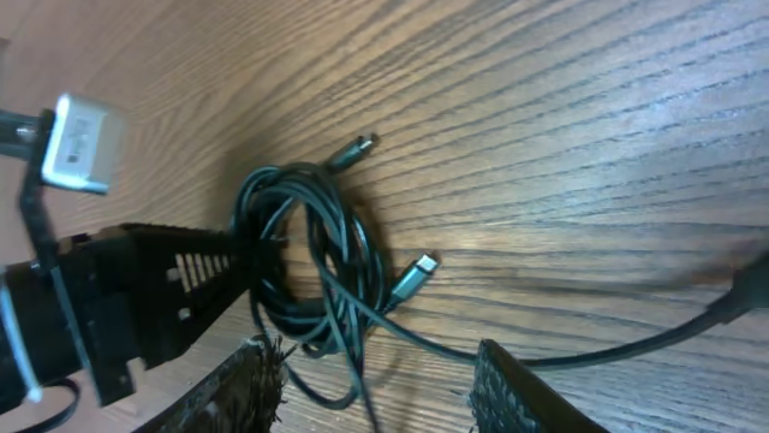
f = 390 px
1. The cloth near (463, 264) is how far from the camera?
Not in the image
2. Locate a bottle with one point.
Not in the image
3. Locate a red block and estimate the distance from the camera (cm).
Not in view
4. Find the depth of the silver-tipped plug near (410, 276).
19.0 cm
